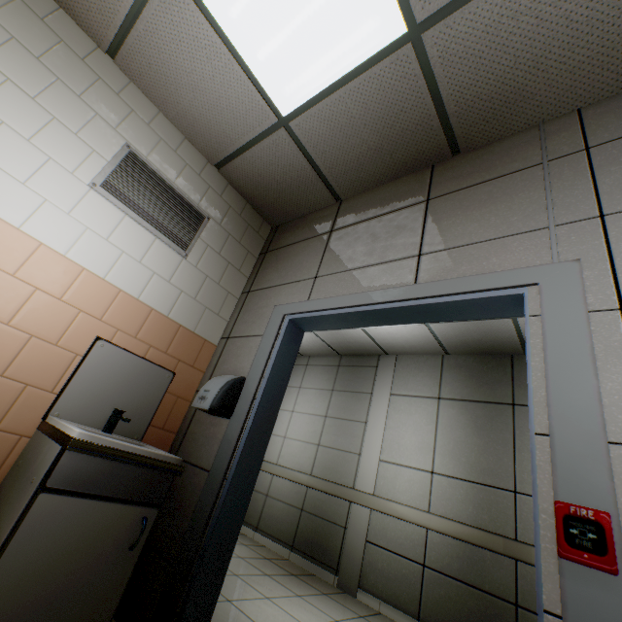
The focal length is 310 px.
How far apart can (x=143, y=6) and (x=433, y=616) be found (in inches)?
232

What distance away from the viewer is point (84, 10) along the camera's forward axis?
205cm

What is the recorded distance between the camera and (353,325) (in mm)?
2133

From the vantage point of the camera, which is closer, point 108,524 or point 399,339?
point 108,524

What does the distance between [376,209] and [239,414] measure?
1.80 meters

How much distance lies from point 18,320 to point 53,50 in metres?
1.77

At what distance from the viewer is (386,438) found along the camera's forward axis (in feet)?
15.4

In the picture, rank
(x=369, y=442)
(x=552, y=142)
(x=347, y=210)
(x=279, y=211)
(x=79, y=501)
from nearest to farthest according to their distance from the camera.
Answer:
(x=79, y=501) → (x=552, y=142) → (x=347, y=210) → (x=279, y=211) → (x=369, y=442)

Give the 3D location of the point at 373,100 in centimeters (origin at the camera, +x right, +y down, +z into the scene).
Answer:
(41, -137, 203)

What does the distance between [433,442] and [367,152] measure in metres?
3.79

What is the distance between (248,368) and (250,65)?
81.2 inches

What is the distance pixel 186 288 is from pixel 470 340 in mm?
3674

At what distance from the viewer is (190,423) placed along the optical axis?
7.73 feet

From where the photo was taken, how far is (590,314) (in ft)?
3.94

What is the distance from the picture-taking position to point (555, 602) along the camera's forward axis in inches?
34.6

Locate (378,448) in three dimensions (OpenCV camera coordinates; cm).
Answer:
(101, 206, 465)

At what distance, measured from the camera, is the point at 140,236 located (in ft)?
7.64

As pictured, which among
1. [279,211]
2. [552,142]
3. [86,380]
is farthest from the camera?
[279,211]

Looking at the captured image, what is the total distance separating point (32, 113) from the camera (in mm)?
1909

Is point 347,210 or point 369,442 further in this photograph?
point 369,442

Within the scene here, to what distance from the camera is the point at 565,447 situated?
1.03 m

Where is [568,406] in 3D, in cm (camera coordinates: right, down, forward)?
(89, 33, 108)

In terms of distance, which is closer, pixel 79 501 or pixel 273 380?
pixel 79 501
